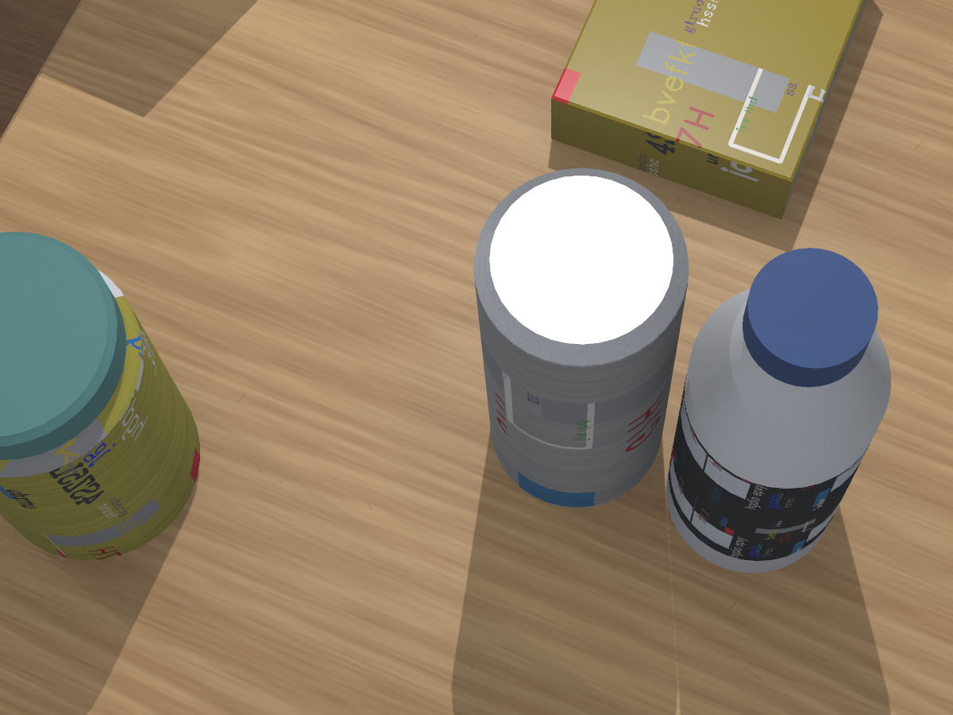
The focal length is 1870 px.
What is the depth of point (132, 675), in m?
0.563
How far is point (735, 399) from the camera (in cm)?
45.9
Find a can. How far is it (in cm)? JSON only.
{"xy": [579, 331], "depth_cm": 45.2}
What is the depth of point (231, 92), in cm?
63.1
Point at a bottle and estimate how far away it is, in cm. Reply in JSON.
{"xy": [777, 411], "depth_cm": 45.3}
